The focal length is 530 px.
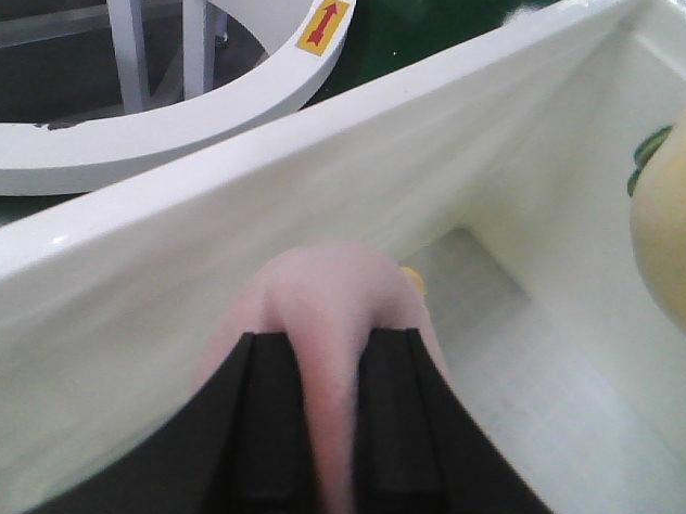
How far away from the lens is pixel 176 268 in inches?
6.16

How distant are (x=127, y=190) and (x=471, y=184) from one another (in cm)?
24.7

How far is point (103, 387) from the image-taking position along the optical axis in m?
0.193

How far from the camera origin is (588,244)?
335 mm

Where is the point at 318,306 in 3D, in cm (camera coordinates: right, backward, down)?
(-0.5, -10.2, 0.9)

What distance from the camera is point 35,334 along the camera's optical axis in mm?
134

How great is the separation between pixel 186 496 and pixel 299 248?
2.65 inches

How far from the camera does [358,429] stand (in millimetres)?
85

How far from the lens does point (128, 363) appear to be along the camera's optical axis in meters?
0.191

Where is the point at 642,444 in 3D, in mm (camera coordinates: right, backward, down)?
(202, -375, 126)

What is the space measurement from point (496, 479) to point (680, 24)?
0.870 feet

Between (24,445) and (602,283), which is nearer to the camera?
(24,445)

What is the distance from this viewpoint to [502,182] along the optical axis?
0.359m

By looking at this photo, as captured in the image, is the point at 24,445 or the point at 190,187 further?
the point at 24,445

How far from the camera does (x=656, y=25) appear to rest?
261 mm

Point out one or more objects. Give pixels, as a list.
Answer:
- red arrow (322, 26)

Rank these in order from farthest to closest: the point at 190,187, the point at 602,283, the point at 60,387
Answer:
1. the point at 602,283
2. the point at 60,387
3. the point at 190,187

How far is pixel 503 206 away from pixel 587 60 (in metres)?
0.119
